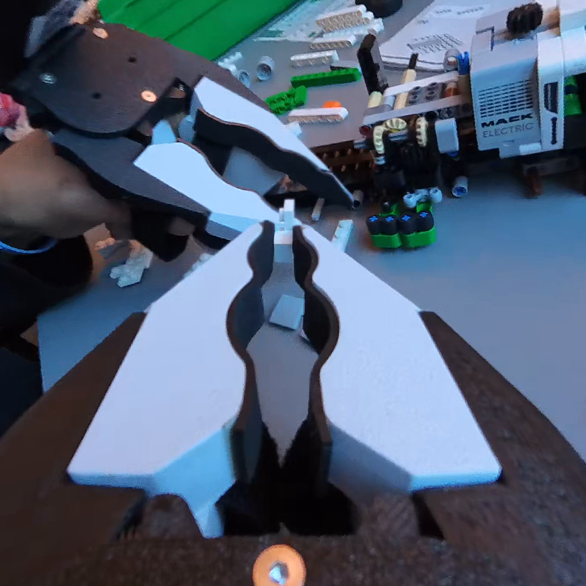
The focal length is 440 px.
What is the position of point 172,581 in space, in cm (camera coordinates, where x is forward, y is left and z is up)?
(5.0, 1.4, -3.2)

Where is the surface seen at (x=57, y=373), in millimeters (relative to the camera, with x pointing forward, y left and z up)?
(276, 149, -50)

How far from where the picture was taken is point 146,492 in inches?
2.51

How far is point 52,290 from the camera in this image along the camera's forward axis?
0.312m

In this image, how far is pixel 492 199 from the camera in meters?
0.216

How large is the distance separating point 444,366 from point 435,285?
4.87 inches

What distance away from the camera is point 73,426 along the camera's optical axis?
0.235 ft

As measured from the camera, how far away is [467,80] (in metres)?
0.192

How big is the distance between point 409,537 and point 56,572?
43 mm

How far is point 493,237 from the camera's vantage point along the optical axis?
202 millimetres

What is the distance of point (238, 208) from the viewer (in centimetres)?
20.0

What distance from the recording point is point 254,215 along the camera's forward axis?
0.202 m

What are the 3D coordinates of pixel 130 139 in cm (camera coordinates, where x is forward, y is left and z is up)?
(19.3, 7.3, 7.0)

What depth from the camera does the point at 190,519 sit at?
59 mm
